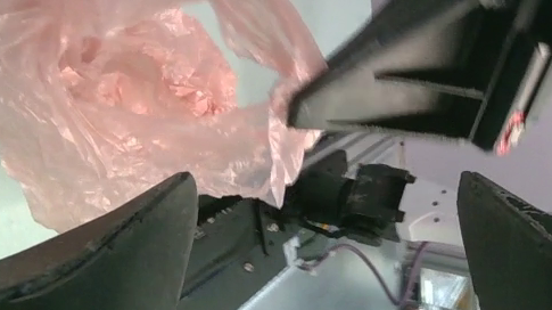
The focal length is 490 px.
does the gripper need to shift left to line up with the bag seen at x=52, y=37 Yes.
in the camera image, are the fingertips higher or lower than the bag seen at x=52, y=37 Lower.
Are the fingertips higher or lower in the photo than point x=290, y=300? Higher.
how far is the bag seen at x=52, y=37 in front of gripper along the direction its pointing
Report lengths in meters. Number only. 0.051
